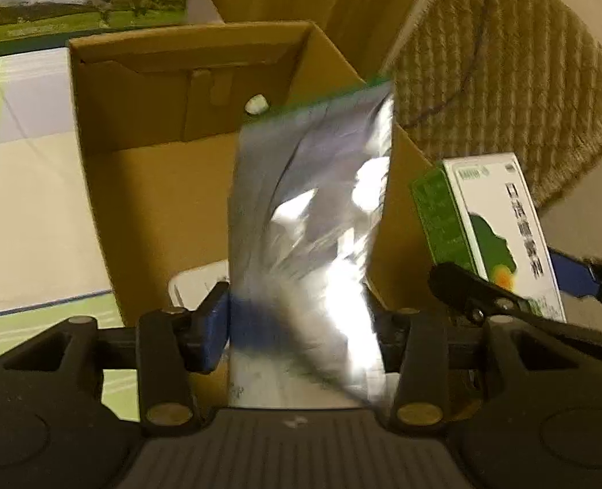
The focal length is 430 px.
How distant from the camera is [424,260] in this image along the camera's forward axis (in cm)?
30.7

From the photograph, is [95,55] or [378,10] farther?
[378,10]

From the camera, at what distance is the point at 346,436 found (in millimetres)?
61

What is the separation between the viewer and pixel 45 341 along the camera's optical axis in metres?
0.08

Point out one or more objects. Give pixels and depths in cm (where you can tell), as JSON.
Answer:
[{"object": "cardboard box", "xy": [161, 142], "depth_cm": 37.8}, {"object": "silver foil pouch", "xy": [310, 222]}]

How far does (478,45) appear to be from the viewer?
620mm

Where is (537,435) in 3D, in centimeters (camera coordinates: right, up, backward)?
(3.6, -3.1, -5.4)

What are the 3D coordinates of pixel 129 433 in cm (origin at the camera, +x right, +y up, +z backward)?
(-2.6, -3.0, -5.8)

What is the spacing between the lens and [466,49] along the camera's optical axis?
0.64m

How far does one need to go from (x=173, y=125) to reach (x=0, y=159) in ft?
0.57

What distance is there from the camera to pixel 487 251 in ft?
0.59

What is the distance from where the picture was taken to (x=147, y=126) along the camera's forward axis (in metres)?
0.35

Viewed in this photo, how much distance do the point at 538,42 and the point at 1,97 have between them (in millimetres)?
728

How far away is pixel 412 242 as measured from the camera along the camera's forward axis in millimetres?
315

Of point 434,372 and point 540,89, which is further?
point 540,89

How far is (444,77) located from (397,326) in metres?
0.71

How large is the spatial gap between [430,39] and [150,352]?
77.0cm

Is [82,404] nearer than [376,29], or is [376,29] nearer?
[82,404]
